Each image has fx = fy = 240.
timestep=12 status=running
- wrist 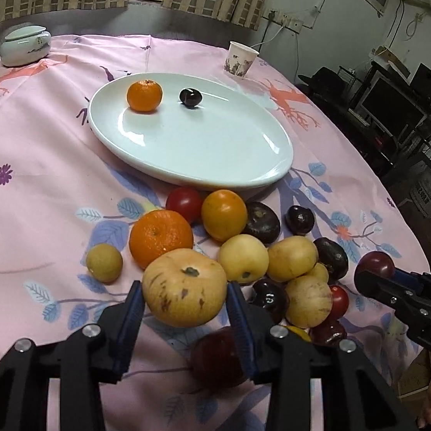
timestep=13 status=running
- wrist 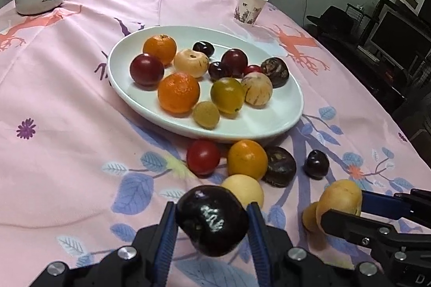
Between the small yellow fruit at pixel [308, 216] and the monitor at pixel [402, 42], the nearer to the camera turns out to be the small yellow fruit.
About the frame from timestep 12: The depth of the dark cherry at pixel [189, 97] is 30.2 cm.
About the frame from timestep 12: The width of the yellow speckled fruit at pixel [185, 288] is 4.1 cm.
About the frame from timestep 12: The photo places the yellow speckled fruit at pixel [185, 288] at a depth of 10.3 cm.
